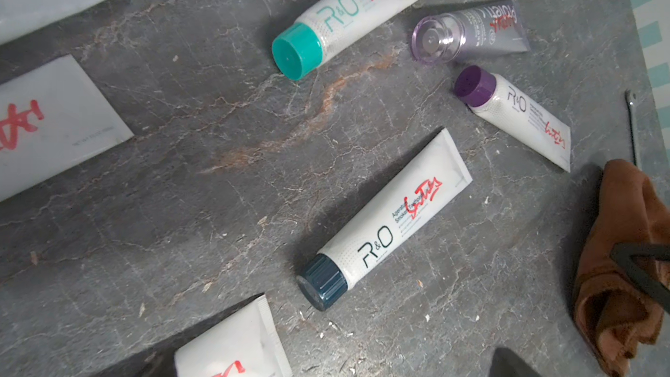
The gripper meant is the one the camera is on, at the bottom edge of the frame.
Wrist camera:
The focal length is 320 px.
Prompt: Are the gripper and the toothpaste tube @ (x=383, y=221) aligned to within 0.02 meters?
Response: No.

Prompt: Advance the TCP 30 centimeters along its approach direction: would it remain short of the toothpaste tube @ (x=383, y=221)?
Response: No.

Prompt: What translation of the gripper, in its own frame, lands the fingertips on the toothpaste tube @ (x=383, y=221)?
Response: Right by 0.037 meters, down by 0.022 meters, forward by 0.118 meters.

